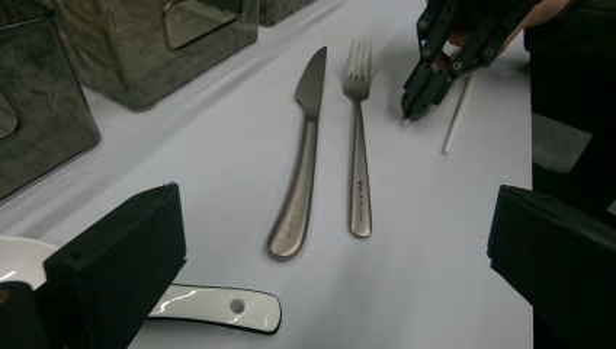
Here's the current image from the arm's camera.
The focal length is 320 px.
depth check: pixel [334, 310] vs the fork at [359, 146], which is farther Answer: the fork at [359, 146]
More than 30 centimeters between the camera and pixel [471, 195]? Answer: no
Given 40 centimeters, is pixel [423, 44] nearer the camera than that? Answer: yes
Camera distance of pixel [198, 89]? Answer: 24.4 centimeters
